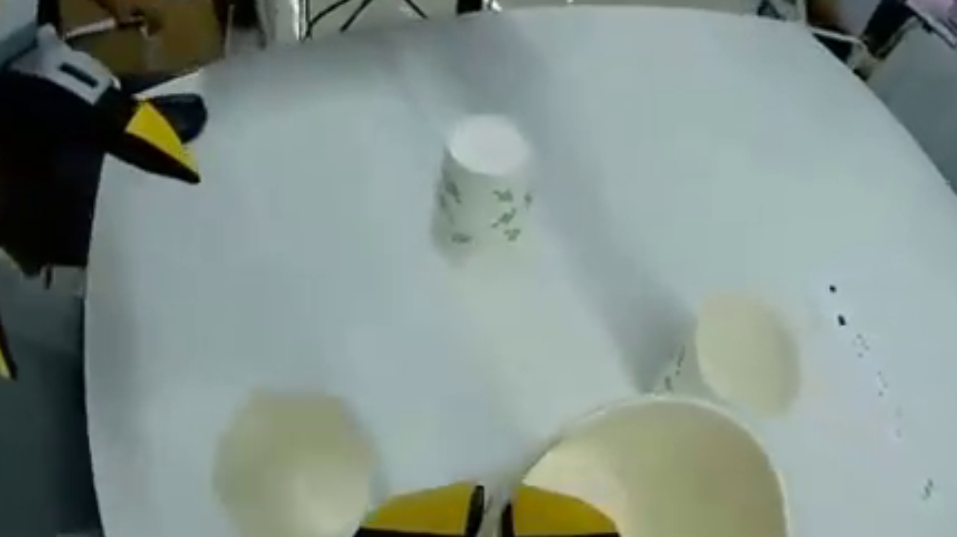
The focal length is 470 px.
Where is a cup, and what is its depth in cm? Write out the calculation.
Position in the image: (480, 194)
Edges: (484, 116), (484, 246)
Span in the image = 246 - 116 = 130 px
True span ~ 8.4 cm
Distance = focal length * true span / span in the image = 470 * 8.4 / 130 = 30.4 cm
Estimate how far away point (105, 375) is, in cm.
24.2
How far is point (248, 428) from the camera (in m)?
0.162
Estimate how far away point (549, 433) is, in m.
0.269
